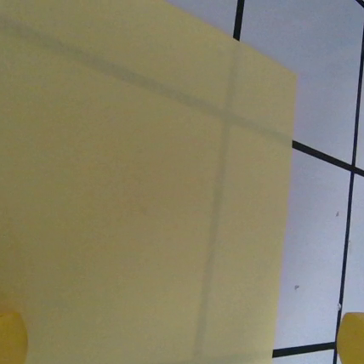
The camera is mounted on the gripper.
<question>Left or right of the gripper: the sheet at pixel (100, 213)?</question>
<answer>Left.</answer>
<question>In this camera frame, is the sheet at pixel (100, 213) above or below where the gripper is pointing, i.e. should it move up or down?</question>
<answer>Up.</answer>
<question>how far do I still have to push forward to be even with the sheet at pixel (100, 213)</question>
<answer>1.1 inches.</answer>
